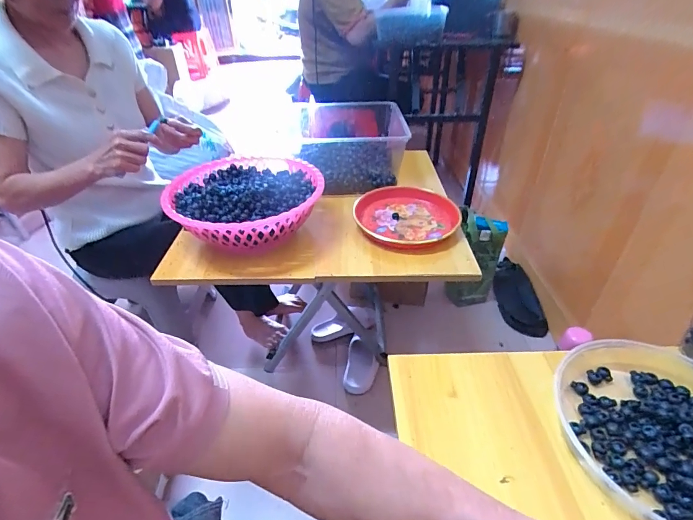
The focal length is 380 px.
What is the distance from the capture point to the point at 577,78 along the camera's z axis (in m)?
1.06

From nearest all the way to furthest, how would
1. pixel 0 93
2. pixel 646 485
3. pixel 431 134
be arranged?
pixel 646 485
pixel 0 93
pixel 431 134

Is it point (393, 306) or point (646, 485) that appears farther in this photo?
point (393, 306)

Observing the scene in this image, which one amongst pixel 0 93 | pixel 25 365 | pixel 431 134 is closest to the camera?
pixel 25 365

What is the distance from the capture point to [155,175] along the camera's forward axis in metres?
1.01

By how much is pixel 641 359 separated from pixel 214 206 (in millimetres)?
710

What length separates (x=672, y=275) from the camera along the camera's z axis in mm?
807

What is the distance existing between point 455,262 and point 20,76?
0.91 meters

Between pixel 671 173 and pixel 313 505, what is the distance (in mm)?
920

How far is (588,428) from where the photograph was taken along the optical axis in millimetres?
429

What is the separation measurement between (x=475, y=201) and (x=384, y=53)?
78.2cm

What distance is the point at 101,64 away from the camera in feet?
2.71

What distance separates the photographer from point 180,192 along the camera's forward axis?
755 millimetres

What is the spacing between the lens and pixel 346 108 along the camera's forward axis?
1.07 m

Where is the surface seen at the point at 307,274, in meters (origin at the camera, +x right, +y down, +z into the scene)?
(-0.069, 0.026, 0.673)

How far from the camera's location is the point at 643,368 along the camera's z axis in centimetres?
49.7

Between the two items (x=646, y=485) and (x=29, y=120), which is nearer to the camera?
(x=646, y=485)

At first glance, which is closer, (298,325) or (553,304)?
(298,325)

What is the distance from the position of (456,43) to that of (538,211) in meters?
0.70

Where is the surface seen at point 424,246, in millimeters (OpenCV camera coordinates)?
(150, -27, 718)

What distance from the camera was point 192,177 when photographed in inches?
31.74

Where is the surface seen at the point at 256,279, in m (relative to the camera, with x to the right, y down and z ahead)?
(-0.163, 0.036, 0.683)

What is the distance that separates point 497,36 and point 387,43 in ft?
1.36
